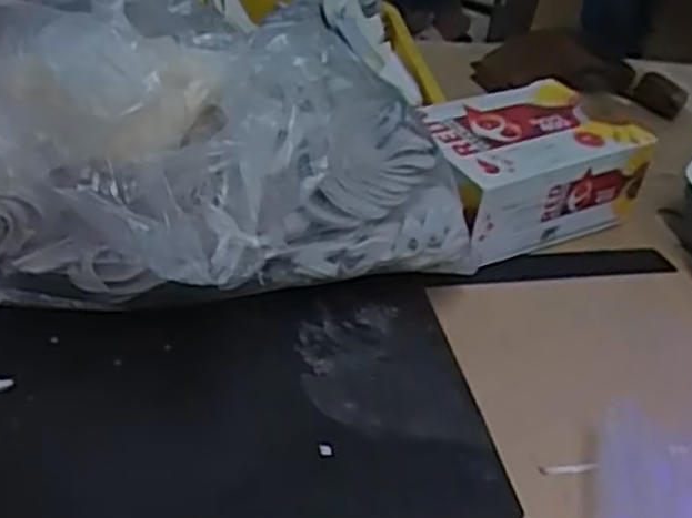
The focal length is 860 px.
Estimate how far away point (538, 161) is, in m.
0.573
